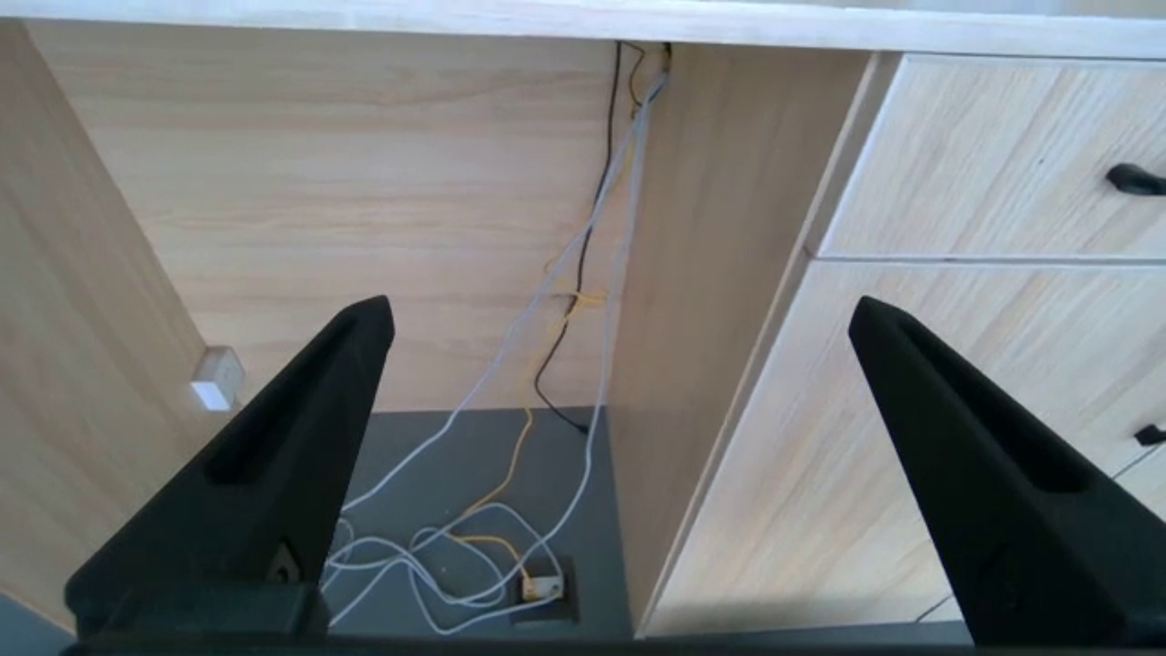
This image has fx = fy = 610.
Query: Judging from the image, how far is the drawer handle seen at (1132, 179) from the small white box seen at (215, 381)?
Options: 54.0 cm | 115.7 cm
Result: 115.7 cm
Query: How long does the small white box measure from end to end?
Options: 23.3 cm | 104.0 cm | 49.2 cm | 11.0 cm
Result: 11.0 cm
